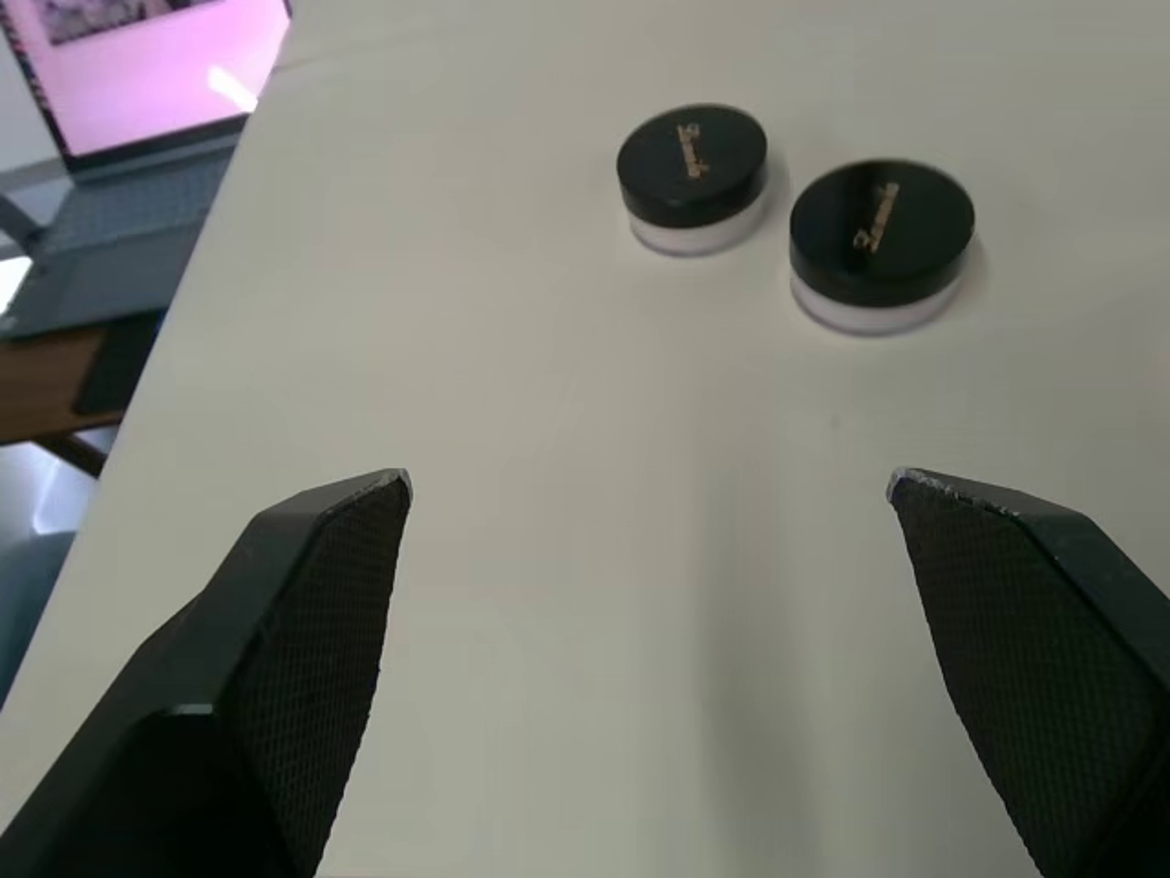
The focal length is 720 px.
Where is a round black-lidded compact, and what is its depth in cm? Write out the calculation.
Position in the image: (883, 229)
Endpoints: (790, 246), (967, 246)
Apparent span = 967 − 790 = 177 px
Physical span ≈ 5.2 cm
Depth = focal length × physical span / apparent span = 720 × 5.2 / 177 = 21.2 cm
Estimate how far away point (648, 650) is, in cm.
19.6
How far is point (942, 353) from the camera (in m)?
0.224
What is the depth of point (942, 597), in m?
0.088
